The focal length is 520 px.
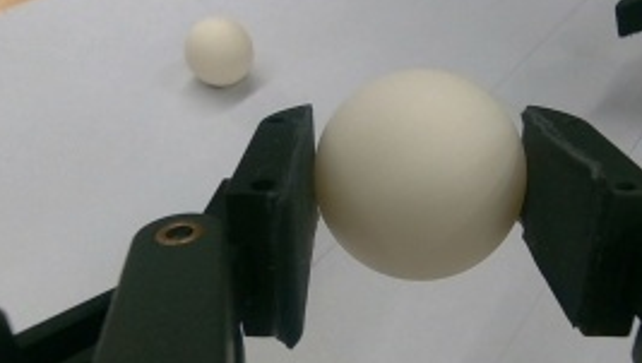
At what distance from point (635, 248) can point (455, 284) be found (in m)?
0.165

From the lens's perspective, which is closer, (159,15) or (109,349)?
(109,349)

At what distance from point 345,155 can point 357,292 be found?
14.3 centimetres

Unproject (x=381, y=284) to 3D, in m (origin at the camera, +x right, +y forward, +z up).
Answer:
(0.028, 0.239, -0.048)

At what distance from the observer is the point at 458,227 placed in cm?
9.8

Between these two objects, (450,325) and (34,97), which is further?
(34,97)

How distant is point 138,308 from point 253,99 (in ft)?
0.885

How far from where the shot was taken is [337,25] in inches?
14.94

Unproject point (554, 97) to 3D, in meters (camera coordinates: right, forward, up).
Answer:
(0.153, 0.327, 0.055)

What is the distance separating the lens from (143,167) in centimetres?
29.0

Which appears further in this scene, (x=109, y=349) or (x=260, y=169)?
(x=260, y=169)

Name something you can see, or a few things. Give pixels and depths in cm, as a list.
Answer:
- ball [419, 171]: 9.7 cm

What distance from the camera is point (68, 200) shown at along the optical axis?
0.275 meters

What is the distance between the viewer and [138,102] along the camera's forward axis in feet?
1.063

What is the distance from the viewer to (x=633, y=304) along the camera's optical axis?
0.260ft

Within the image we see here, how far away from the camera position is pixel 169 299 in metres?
0.066

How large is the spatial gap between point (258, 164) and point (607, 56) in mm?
356

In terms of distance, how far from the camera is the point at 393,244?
10.2 cm
